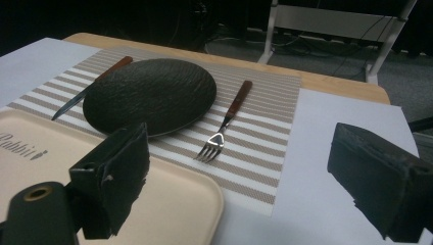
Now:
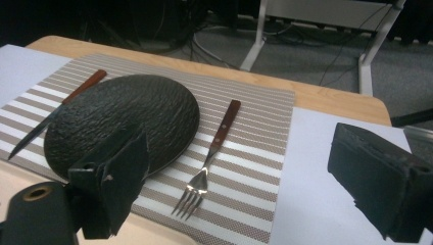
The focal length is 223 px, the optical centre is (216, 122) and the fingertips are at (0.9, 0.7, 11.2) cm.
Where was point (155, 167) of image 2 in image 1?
[178, 126]
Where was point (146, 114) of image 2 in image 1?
[169, 90]
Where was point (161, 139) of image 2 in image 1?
[183, 107]
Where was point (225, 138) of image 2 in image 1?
[238, 110]
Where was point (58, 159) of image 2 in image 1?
[95, 119]
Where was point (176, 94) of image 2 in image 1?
[195, 74]
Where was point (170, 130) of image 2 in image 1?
[190, 101]
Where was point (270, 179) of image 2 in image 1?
[279, 140]
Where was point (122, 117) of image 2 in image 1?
[148, 92]
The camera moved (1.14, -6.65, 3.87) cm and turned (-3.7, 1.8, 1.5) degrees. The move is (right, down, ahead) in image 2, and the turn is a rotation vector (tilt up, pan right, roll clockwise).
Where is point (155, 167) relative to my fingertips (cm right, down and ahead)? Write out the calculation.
In image 1: (178, 126)
Lens distortion: small
Corrected for the turn = (178, 126) rotated by (3.7, -1.8, -1.5) degrees = (171, 113)
Parallax in y = 113 − 167 = -54 px
Pixels from centre = 113 − 122 = -9 px
Depth = (focal length × move down − pixels from centre × move ahead) / parallax = (223 × (-6.65) − (-9) × 3.87) / (-54) = (-1482.95 − (-34.83)) / (-54) = -1448.12 / (-54) = 26.8 cm
Right of the camera = (x − centre x) × depth / focal length = (155 − 216) × 26.8 / 223 = -7.3 cm
Down from the camera = (y − centre y) × depth / focal length = (167 − 122) × 26.8 / 223 = 5.4 cm
Offset = (right, down, depth) − fingertips = (-7.3, 5.4, 26.8) − (0.9, 0.7, 11.2) = (-8.2, 4.7, 15.6) cm
Between the fingers? no
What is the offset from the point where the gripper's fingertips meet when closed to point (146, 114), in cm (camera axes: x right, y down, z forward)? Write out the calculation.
In image 1: (169, 90)
Lens distortion: small
Corrected for the turn = (169, 90) rotated by (3.7, -1.8, -1.5) degrees = (160, 76)
Parallax in y = 76 − 114 = -38 px
Pixels from centre = 76 − 122 = -46 px
Depth = (focal length × move down − pixels from centre × move ahead) / parallax = (223 × (-6.65) − (-46) × 3.87) / (-38) = (-1482.95 − (-178.02)) / (-38) = -1304.93 / (-38) = 34.3 cm
Right of the camera = (x − centre x) × depth / focal length = (146 − 216) × 34.3 / 223 = -10.8 cm
Down from the camera = (y − centre y) × depth / focal length = (114 − 122) × 34.3 / 223 = -1.2 cm
Offset = (right, down, depth) − fingertips = (-10.8, -1.2, 34.3) − (0.9, 0.7, 11.2) = (-11.7, -1.9, 23.1) cm
Between the fingers? no
